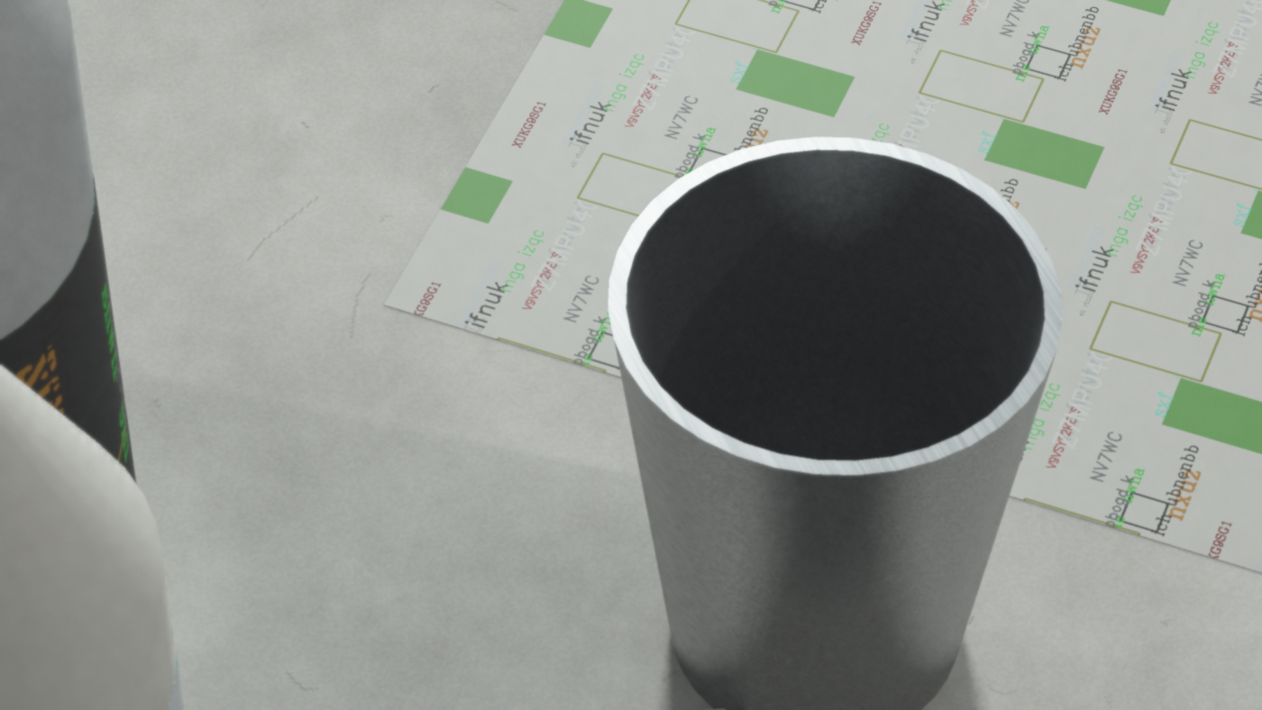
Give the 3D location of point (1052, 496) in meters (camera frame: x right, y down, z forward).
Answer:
(0.082, 0.028, 0.792)

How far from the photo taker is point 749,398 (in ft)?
2.50

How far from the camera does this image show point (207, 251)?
0.83 m

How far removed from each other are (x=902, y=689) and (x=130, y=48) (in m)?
0.24

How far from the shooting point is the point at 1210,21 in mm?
880

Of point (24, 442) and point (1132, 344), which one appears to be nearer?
point (24, 442)

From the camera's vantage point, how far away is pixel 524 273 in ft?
2.73

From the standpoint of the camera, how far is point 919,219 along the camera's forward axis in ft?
2.40

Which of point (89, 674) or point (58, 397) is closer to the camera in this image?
point (89, 674)

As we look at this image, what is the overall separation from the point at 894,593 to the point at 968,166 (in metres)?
0.16

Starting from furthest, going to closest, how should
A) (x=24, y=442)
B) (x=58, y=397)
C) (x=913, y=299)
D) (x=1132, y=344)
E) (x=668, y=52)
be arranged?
(x=668, y=52) > (x=1132, y=344) > (x=913, y=299) > (x=58, y=397) > (x=24, y=442)

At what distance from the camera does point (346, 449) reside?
2.625 ft

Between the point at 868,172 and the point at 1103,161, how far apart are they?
13.6cm

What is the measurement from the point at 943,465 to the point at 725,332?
7.8 cm

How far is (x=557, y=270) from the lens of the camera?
2.727 ft

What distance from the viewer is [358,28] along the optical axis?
878 millimetres

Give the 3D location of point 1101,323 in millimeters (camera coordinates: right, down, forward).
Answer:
(95, -6, 822)

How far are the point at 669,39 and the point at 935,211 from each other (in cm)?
16.1

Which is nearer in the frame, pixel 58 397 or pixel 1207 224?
pixel 58 397

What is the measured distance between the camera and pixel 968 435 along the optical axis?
682 millimetres

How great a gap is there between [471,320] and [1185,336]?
0.14m

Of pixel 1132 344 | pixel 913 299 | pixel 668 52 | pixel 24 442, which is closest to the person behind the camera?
pixel 24 442

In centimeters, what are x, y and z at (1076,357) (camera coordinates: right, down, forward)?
(8.9, 0.0, 81.6)
